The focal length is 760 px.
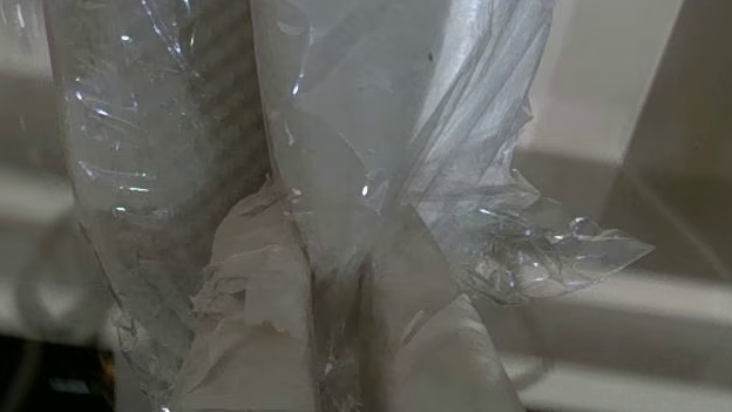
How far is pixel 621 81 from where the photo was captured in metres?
0.427

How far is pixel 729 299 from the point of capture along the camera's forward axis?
0.334 meters

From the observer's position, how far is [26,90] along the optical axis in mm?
392

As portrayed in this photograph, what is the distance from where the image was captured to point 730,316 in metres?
0.337

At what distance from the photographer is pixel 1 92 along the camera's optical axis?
1.274 ft

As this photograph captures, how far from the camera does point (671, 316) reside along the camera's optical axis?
337 millimetres

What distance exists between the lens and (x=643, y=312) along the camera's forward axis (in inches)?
13.18

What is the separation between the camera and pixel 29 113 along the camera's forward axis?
0.378 m

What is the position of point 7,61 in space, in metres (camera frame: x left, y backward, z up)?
(0.197, -0.396, 0.080)

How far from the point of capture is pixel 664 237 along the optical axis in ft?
1.238

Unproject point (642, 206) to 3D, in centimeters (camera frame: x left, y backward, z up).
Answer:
(-14.1, -41.4, -0.1)
